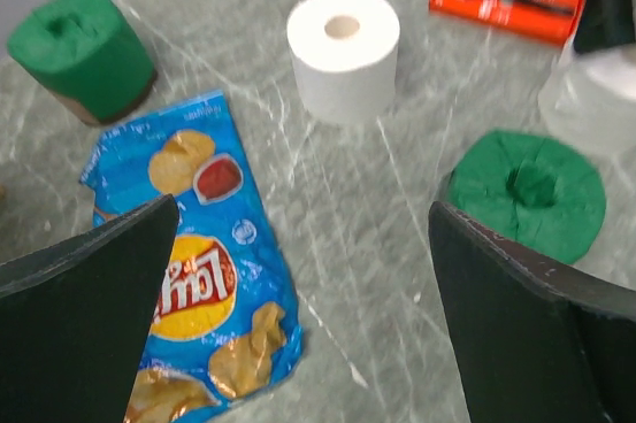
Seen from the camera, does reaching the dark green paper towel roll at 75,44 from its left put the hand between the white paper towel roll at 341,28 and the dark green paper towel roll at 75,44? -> no
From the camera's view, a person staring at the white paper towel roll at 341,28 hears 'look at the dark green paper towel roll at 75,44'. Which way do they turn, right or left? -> left
